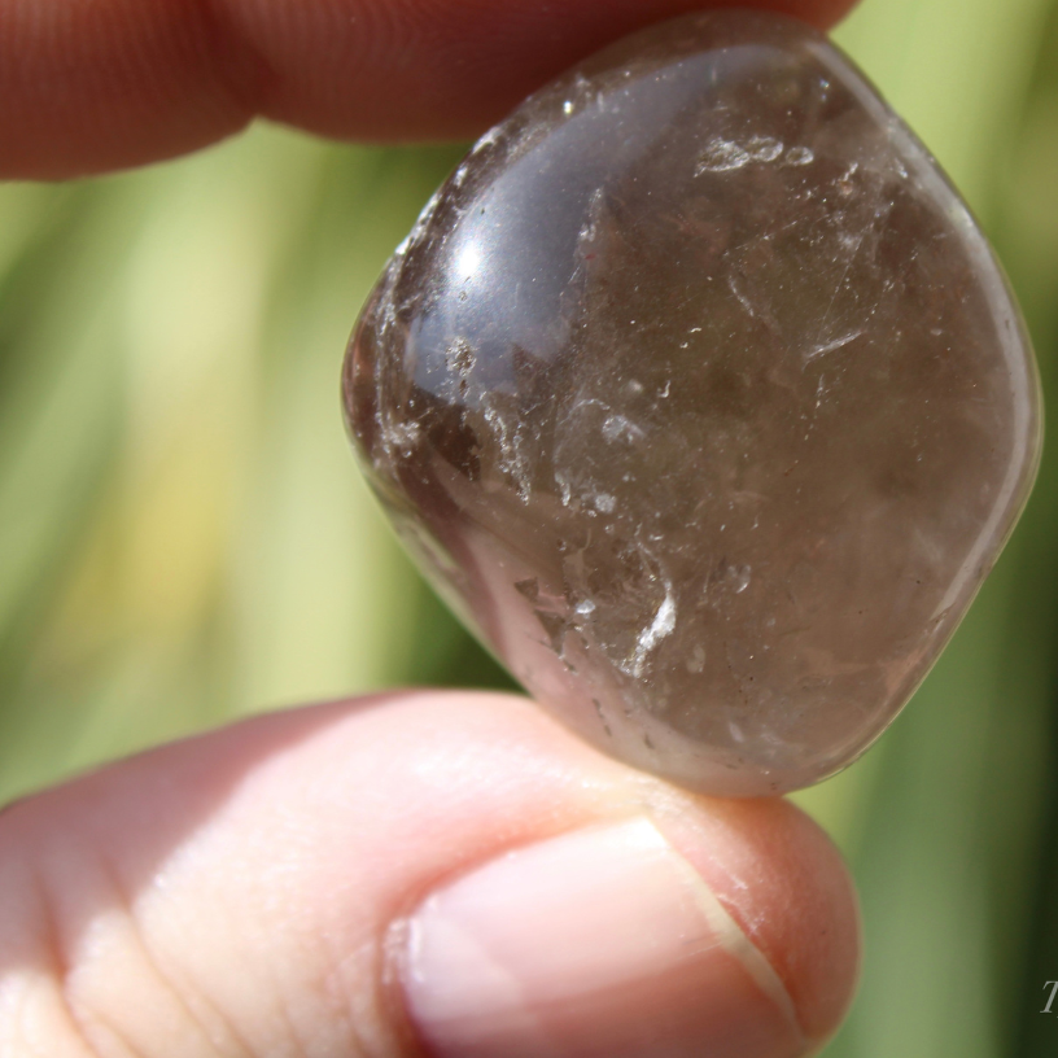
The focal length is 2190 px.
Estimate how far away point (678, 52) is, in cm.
9.2
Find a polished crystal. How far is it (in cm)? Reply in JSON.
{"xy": [703, 403], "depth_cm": 8.7}
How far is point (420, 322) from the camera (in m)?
0.09
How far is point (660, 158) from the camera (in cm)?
9.0
